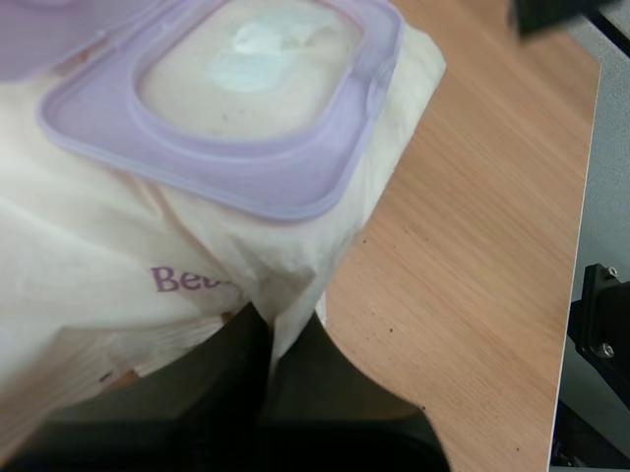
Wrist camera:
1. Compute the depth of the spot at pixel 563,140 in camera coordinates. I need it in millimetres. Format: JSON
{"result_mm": 358}
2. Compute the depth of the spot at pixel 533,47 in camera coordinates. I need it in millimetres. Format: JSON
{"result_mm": 440}
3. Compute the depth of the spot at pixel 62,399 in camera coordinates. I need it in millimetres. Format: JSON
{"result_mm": 113}
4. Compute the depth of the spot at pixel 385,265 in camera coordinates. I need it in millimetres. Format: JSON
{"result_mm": 184}
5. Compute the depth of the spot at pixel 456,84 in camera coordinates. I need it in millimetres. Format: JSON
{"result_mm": 308}
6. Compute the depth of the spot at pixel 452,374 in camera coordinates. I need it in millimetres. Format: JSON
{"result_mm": 173}
